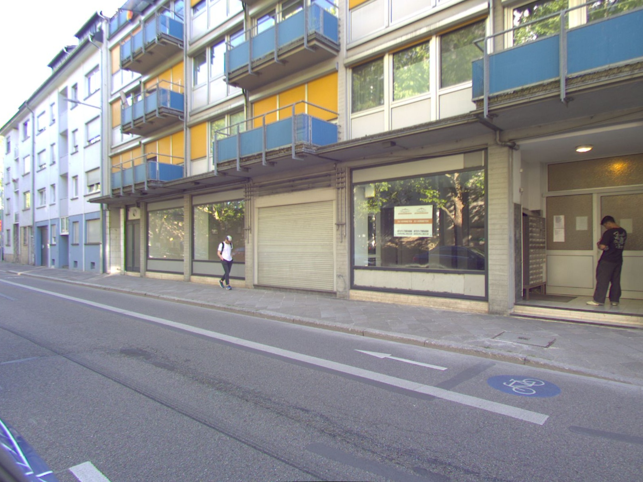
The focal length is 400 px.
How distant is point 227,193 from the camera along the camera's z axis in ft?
46.7

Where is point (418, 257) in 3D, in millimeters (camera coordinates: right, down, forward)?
(4931, 814, 20234)

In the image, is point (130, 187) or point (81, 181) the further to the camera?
point (81, 181)

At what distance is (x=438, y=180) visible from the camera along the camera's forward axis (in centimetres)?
956

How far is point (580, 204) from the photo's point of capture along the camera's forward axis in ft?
29.4

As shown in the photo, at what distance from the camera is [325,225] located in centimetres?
1101

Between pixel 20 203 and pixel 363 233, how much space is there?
36.8m

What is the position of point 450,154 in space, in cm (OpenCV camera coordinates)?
(276, -181, 851)

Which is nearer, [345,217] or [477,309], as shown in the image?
[477,309]

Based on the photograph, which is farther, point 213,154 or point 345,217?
point 213,154

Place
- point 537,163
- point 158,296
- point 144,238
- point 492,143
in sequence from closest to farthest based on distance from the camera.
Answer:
1. point 492,143
2. point 537,163
3. point 158,296
4. point 144,238

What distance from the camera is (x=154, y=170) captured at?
15.1 metres

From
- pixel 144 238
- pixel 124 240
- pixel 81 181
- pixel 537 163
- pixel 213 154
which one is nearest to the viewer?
pixel 537 163

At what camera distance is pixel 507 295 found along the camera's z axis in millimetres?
7668

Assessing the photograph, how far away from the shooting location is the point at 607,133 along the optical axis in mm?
7085

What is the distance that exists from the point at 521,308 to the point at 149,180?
13043mm

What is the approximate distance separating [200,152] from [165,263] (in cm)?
506

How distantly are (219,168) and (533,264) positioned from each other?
868 centimetres

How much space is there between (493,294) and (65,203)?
91.1 feet

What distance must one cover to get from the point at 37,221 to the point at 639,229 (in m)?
36.9

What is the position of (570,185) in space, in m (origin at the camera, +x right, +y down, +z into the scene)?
(5.75, -1.23, 9.12)

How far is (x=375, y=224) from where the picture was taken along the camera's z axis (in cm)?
1186

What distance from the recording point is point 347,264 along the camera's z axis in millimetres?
10410
